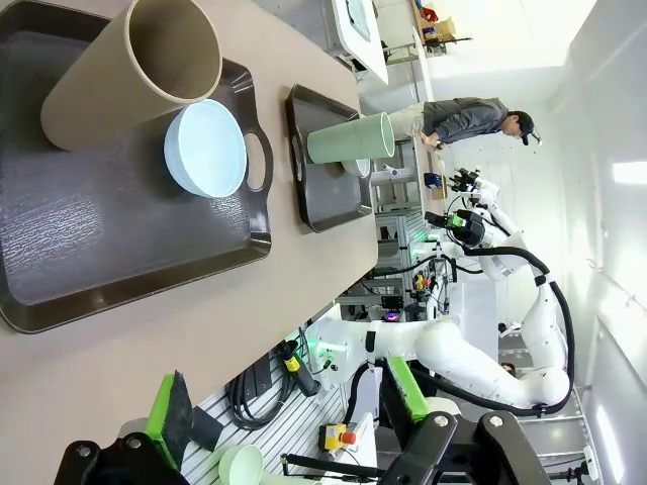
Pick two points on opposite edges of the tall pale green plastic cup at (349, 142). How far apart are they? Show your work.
True span ≈ 7.2 cm
Edge pixels: (345, 122), (354, 159)
Span in the image = sqrt((354 - 345)^2 + (159 - 122)^2) = 38 px
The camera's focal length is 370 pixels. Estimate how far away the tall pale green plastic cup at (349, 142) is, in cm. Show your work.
Depth = focal length * true span / span in the image = 370 * 7.2 / 38 = 70.1 cm
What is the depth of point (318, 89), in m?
0.790
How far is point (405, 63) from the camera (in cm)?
347.7
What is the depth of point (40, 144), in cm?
25.0
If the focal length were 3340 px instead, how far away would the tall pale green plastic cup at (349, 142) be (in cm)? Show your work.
Depth = focal length * true span / span in the image = 3340 * 7.2 / 38 = 632.8 cm
